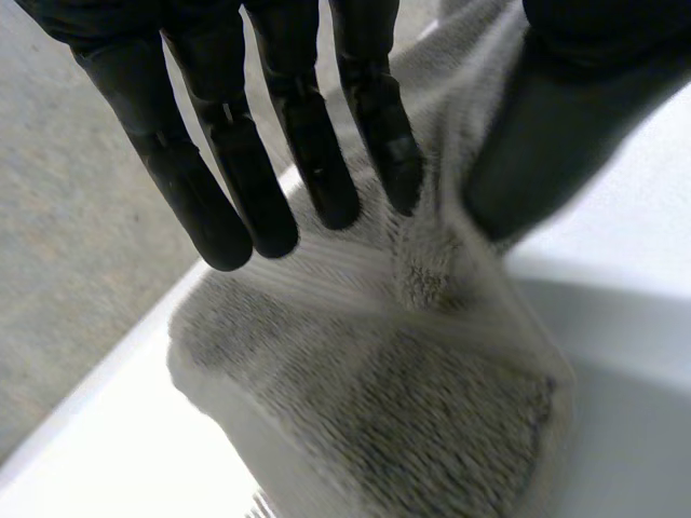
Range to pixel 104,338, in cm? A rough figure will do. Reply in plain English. The estimated depth of pixel 104,338 from the camera is 57 cm.
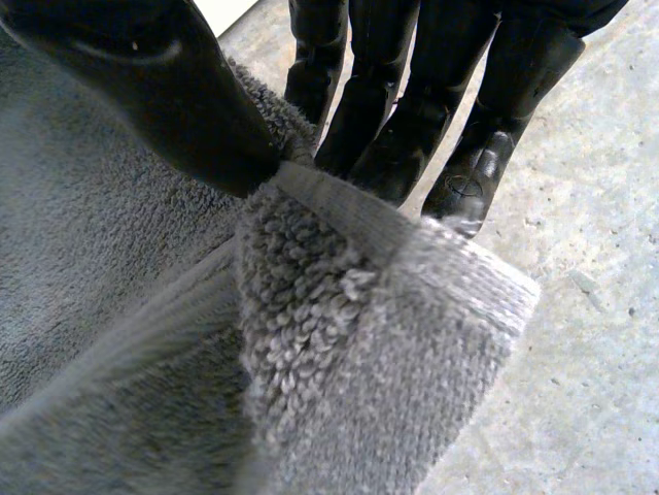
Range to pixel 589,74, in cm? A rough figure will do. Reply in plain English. The estimated depth of pixel 589,74 from the camera is 66 cm.
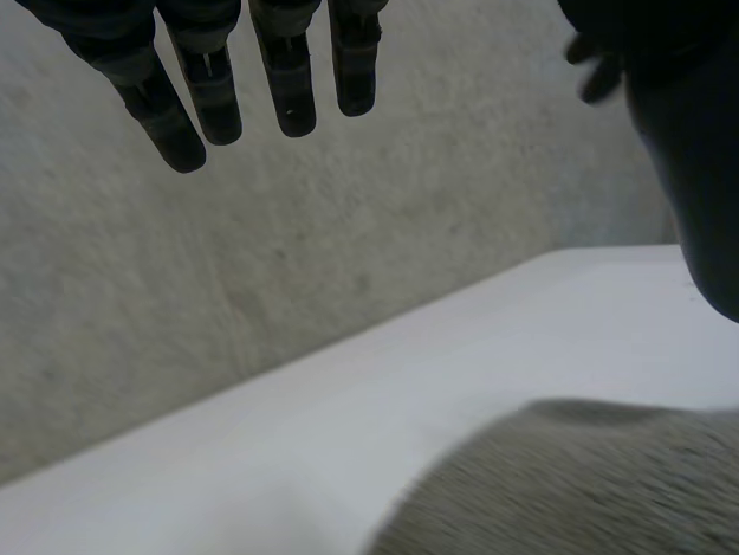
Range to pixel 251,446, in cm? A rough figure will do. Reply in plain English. The estimated depth of pixel 251,446 from the camera is 44 cm.
